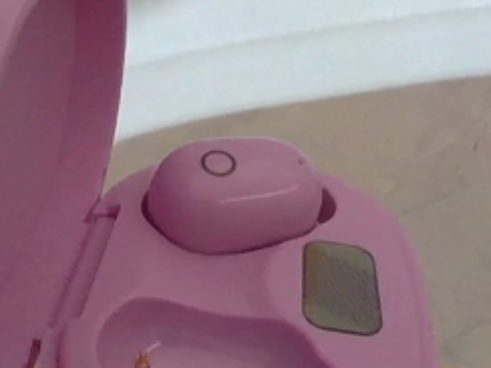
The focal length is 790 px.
[request] What's the span of the small purple earbud along its longest direction? Use a full sentence.
[reply] The true length of the small purple earbud, not its pixel size, is 0.021 metres.
[request] Which is closer to the camera if you compare the pink charging case and the lid? Use a full sentence.
[reply] Comparing how far the pink charging case and the lid are from the camera, the nearer is the lid.
[request] Need depth of the small purple earbud from the camera. Use a full sentence.
[reply] The distance from the camera to the small purple earbud comes out to 0.092 metres.
